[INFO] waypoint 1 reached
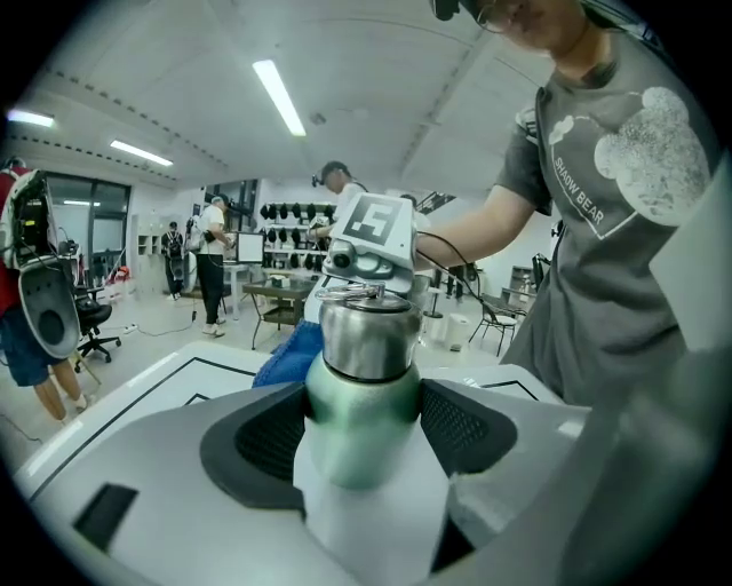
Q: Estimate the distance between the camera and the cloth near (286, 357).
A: ~0.126 meters
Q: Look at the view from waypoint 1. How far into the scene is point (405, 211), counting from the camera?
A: ~0.158 meters
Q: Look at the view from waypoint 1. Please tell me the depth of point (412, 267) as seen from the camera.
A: ~0.169 meters
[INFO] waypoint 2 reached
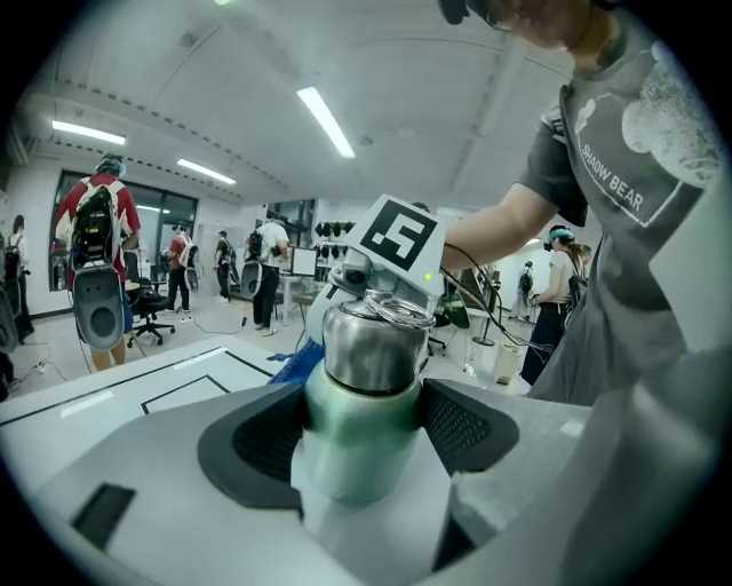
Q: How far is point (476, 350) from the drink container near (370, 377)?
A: ~2.893 meters
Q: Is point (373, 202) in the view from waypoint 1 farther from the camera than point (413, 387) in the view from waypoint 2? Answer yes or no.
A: yes
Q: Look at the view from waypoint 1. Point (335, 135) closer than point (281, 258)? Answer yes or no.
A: yes
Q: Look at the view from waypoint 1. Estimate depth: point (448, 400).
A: ~0.053 meters
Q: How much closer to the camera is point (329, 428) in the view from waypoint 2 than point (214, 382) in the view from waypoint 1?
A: 0.108 meters
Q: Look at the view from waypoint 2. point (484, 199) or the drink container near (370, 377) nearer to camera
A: the drink container near (370, 377)
